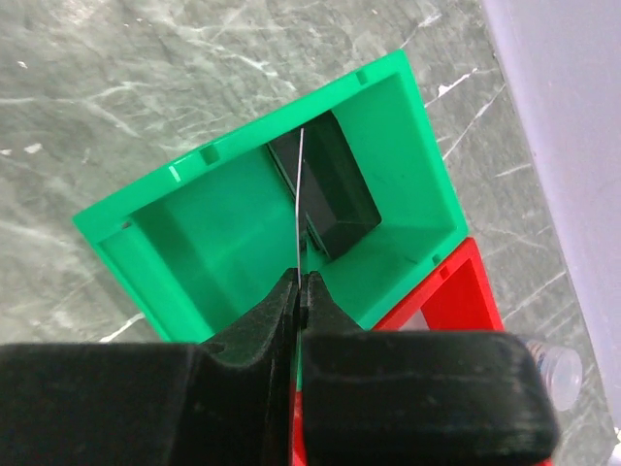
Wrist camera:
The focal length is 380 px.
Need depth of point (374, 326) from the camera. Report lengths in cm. 20.6 cm.
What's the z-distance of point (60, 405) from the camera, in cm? 3.0 cm.
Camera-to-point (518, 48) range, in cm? 37.7 cm.
